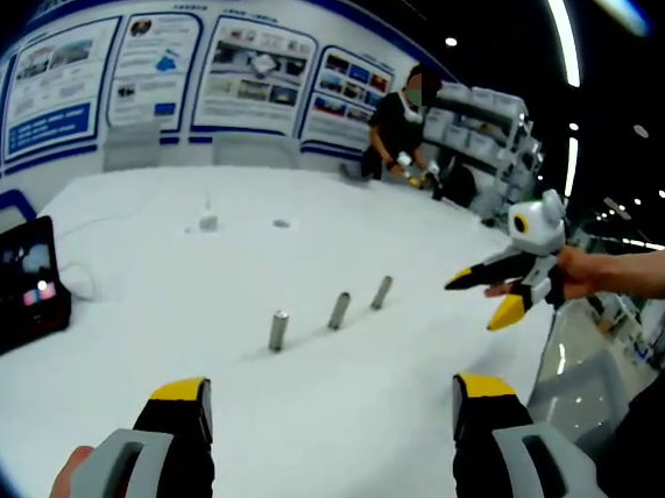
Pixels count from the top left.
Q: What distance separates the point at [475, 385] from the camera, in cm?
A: ~8 cm
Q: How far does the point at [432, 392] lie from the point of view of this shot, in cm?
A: ~25 cm
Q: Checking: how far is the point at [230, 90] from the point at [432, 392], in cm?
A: ~221 cm
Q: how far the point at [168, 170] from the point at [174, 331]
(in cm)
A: ~78 cm
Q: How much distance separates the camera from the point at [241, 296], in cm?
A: ~32 cm
